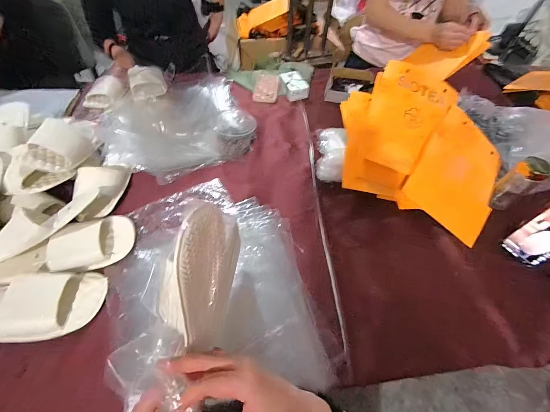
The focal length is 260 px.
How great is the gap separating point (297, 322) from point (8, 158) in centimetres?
70.3

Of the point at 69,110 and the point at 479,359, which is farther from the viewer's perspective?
the point at 69,110

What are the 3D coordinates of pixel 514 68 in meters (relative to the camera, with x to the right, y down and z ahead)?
(1.568, -0.904, 1.708)

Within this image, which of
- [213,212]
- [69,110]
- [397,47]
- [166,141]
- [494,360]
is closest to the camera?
[213,212]

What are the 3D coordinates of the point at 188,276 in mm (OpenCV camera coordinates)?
(-91, 75, 274)

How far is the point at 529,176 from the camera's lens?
1.874 ft

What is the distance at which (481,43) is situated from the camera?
0.899 metres

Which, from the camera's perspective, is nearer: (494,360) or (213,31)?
(494,360)

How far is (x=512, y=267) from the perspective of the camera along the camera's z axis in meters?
0.571

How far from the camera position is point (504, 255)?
1.919 feet

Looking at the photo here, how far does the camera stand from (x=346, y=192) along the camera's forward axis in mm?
612

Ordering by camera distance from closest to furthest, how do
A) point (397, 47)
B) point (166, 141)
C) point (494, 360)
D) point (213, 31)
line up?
point (494, 360)
point (166, 141)
point (397, 47)
point (213, 31)

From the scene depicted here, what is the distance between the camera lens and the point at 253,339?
1.476ft

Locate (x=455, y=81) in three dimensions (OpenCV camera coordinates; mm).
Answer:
(723, -499, 1040)

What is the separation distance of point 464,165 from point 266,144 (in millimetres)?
494

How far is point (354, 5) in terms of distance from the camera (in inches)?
85.66

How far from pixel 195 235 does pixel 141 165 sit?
0.483 meters

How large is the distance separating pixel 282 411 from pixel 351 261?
31.6cm

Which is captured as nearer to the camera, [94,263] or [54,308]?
[54,308]

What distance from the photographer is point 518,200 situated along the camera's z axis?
678 mm

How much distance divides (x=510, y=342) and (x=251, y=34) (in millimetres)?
1777

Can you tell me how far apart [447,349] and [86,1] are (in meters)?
1.415

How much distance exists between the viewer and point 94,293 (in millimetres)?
492
